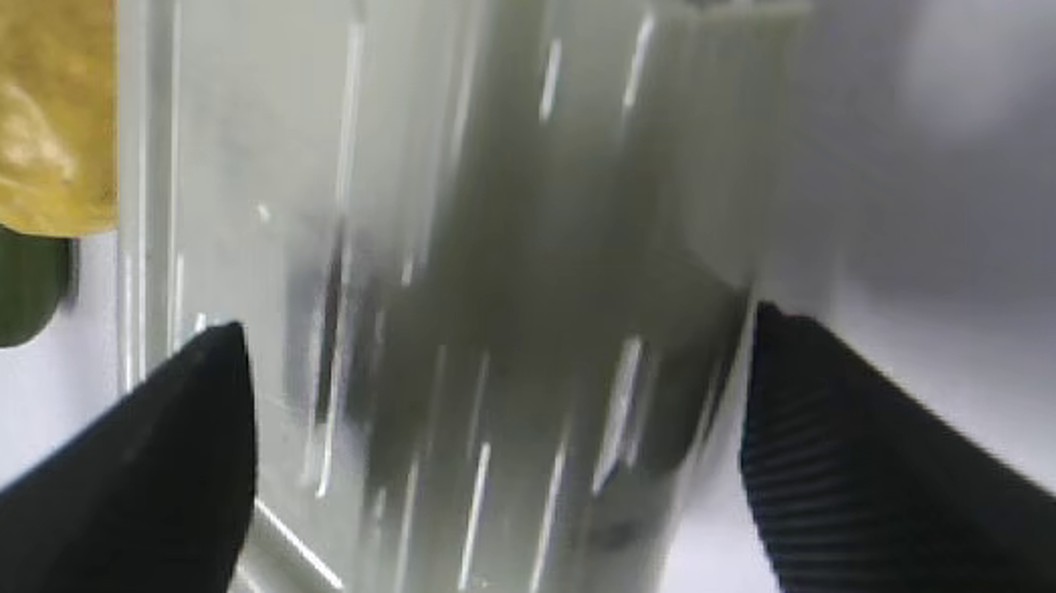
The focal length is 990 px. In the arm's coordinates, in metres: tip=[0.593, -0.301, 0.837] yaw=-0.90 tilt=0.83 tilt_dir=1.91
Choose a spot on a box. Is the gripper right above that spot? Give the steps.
Box: at (406, 176)
Spot straight below the gripper: (501, 386)
Error right in the image: about 0.000 m
Error up in the image: about 0.027 m
Image right, in the arm's axes = (cos(yaw), sin(yaw)) = (cos(-0.90), sin(-0.90)) = (0.622, -0.783)
Image up, in the arm's axes = (-sin(yaw), cos(yaw)) = (0.783, 0.622)
Move = error right * image right + error up * image up = 0.000 * (0.622, -0.783) + 0.027 * (0.783, 0.622) = (0.021, 0.017) m
New position = tip + move = (0.593, -0.301) + (0.021, 0.017) = (0.614, -0.284) m
Length of the move = sqrt(0.021^2 + 0.017^2) = 0.027 m
Lined up (within 0.02 m)? 0.027 >= 0.02, so no
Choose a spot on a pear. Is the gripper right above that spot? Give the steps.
Pear: at (27, 85)
Spot straight below the gripper: (501, 386)
Error right in the image: about -0.142 m
Error up in the image: about 0.027 m
Image right, in the arm's axes = (cos(yaw), sin(yaw)) = (cos(-0.90), sin(-0.90)) = (0.622, -0.783)
Image up, in the arm's axes = (-sin(yaw), cos(yaw)) = (0.783, 0.622)
Move = error right * image right + error up * image up = -0.142 * (0.622, -0.783) + 0.027 * (0.783, 0.622) = (-0.067, 0.128) m
New position = tip + move = (0.593, -0.301) + (-0.067, 0.128) = (0.526, -0.173) m
Length of the move = sqrt((-0.067)^2 + 0.128^2) = 0.144 m
Lined up (within 0.02 m)? 0.144 >= 0.02, so no
